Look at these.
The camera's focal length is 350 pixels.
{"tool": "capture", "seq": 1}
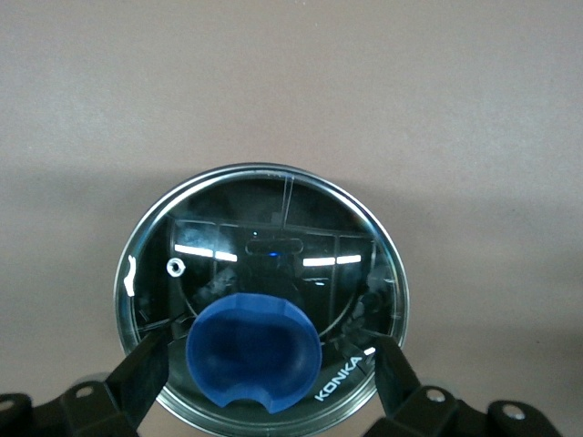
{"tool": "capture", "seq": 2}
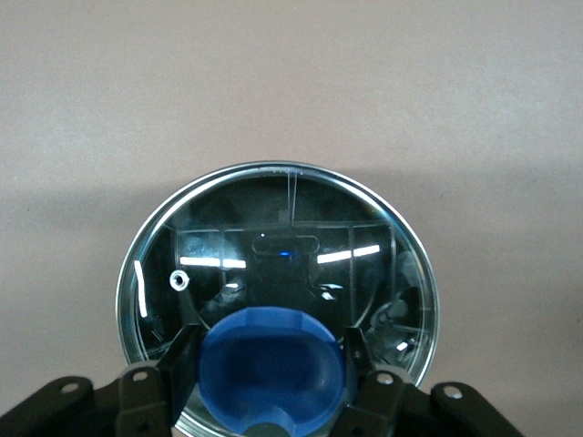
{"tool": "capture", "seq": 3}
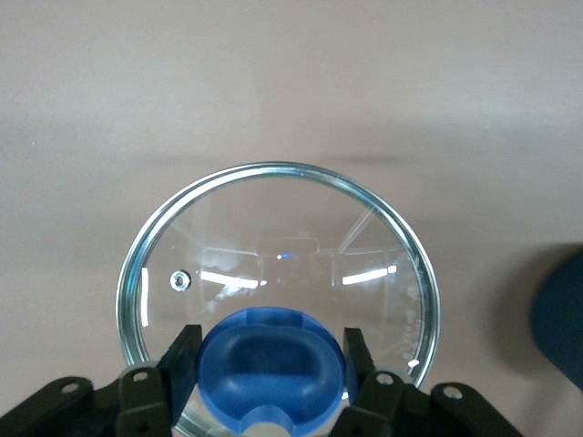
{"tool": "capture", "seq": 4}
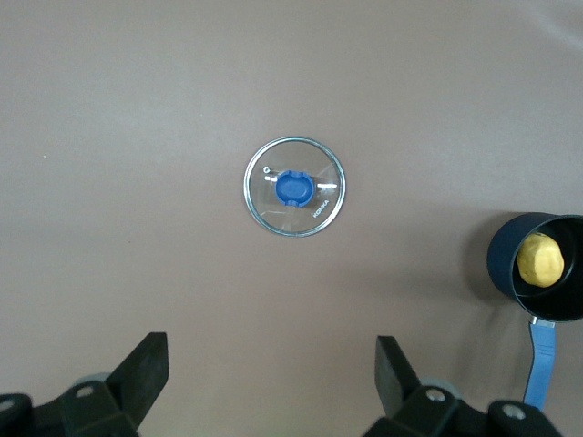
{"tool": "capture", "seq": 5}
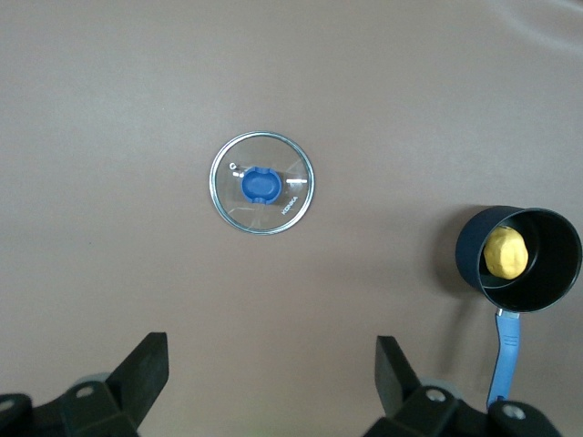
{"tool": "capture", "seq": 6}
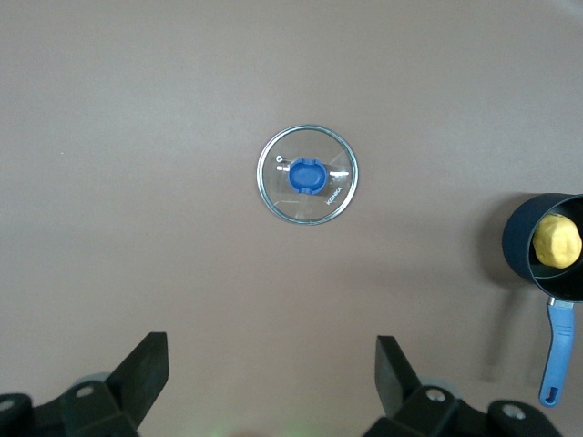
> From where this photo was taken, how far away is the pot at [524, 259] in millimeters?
545 mm
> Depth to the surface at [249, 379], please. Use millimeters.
678 mm
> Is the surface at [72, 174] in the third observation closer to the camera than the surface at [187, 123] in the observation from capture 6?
Yes
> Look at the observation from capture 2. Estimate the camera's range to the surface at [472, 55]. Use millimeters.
241 mm
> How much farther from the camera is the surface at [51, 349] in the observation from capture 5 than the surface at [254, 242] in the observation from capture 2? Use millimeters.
420 mm
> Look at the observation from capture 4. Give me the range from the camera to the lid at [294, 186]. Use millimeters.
554 mm
